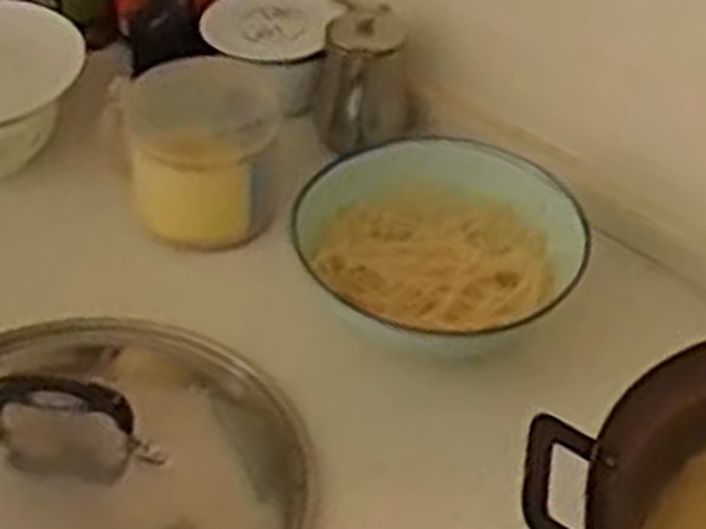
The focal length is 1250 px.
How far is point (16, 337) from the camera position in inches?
32.00

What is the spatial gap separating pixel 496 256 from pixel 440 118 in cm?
20.8

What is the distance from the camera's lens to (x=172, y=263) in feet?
3.093

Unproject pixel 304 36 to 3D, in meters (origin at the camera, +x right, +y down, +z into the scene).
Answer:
(-0.042, -0.197, 1.075)

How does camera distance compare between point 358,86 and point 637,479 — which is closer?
point 637,479

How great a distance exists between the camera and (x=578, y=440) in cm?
60.2

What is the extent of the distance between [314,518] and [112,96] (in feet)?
1.212

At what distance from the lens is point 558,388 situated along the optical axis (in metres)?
0.807

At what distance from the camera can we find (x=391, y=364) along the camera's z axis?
83.7cm

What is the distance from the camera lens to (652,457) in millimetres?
616

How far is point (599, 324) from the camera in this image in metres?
0.821

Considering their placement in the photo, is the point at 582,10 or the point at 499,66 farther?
the point at 582,10

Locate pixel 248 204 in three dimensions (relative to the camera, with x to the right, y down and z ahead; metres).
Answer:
(-0.078, -0.045, 0.937)

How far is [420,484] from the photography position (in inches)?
31.03

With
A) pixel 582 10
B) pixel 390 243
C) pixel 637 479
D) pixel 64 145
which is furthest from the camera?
pixel 582 10

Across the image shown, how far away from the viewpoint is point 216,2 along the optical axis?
1055 mm

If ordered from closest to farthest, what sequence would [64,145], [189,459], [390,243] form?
1. [189,459]
2. [390,243]
3. [64,145]

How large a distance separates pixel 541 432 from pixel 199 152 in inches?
16.57

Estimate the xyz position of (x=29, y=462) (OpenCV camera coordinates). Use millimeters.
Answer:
(-193, 118, 748)

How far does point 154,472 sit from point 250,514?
0.071 metres

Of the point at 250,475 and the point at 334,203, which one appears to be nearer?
the point at 250,475

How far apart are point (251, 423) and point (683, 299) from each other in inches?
11.84

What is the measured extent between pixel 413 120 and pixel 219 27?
0.595 feet
